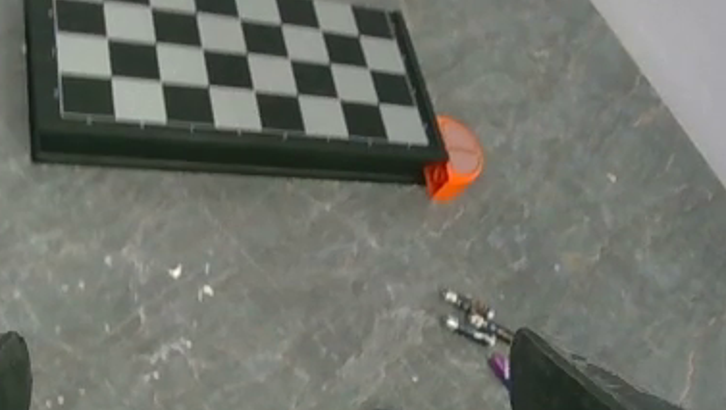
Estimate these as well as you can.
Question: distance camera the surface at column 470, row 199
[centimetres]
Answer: 71.5 centimetres

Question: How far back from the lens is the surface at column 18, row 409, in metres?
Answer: 0.135 metres

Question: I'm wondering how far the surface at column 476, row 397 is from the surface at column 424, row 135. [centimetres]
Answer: 20.8 centimetres

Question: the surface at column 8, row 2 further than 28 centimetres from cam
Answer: Yes

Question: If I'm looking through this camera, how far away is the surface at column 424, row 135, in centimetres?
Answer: 67.4 centimetres

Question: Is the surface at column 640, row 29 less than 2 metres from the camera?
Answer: Yes

